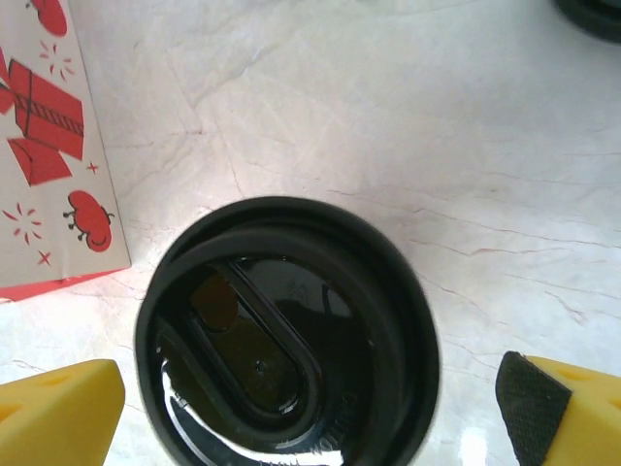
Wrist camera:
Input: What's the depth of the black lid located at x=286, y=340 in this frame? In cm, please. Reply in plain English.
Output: Maybe 9.4 centimeters.
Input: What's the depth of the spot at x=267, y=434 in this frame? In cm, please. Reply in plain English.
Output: Maybe 9.7 centimeters.
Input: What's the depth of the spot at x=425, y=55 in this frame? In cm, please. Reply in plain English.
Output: Maybe 19.6 centimeters.
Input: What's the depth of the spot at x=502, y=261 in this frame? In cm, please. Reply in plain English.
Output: Maybe 18.8 centimeters.
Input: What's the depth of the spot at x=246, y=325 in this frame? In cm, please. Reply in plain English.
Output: Maybe 9.9 centimeters.
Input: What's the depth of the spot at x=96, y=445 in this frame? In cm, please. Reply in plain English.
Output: Maybe 8.4 centimeters.
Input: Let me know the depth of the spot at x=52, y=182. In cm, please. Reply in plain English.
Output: 20.7 centimeters, roughly.
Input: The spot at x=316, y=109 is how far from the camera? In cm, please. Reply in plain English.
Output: Approximately 21.3 centimeters.
